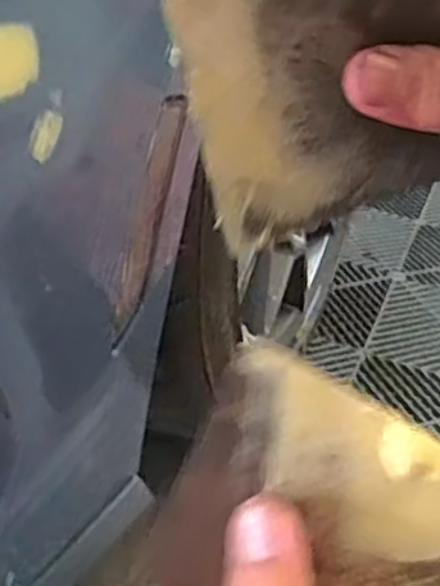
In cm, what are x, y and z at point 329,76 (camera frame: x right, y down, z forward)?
(3.5, -6.9, 25.0)

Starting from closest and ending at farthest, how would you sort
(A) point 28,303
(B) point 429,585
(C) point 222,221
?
(B) point 429,585 < (C) point 222,221 < (A) point 28,303

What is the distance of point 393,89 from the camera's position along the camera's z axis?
0.786 ft

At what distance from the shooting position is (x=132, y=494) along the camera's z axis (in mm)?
561

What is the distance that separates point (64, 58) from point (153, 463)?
506 millimetres

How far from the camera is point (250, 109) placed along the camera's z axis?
10.15 inches

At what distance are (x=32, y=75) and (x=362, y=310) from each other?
0.87 meters

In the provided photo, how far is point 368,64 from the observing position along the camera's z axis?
238 mm

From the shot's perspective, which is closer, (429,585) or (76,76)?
(429,585)

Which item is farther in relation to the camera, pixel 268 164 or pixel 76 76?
pixel 76 76

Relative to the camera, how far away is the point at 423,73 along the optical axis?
0.24 metres

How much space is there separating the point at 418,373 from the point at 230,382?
31.65 inches

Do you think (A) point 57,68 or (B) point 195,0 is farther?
(A) point 57,68

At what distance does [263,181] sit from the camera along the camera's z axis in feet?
0.96

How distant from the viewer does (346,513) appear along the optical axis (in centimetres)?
26.7

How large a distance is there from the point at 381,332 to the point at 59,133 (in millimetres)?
784

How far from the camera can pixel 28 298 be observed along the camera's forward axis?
386 mm

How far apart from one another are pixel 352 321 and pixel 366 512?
0.87m

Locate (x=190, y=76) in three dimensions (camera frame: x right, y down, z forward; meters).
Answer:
(-0.009, -0.066, 0.238)

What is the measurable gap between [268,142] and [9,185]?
122 millimetres

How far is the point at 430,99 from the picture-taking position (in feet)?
0.79

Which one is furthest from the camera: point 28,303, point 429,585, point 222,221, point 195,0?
point 28,303

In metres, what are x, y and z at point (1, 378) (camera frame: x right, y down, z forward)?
(-0.102, 0.039, 0.390)
